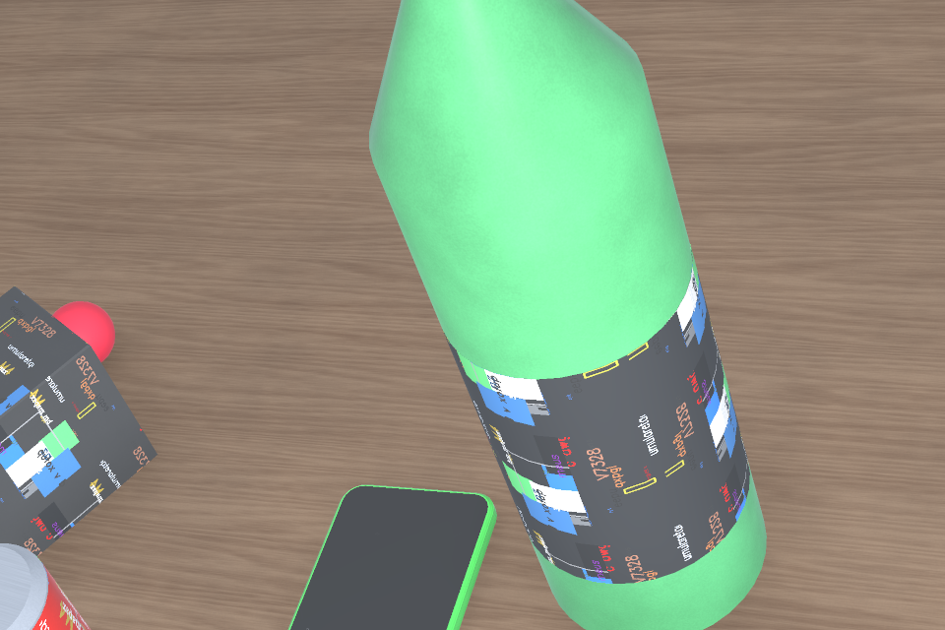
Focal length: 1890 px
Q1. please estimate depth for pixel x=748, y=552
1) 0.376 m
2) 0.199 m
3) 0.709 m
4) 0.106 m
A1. 3)

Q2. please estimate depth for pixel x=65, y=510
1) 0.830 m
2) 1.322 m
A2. 1)

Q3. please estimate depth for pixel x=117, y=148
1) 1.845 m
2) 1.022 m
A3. 2)

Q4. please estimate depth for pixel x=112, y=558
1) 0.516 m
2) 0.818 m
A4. 2)

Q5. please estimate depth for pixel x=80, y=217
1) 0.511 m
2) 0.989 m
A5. 2)

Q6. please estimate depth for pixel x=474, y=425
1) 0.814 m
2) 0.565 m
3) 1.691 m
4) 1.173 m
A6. 1)

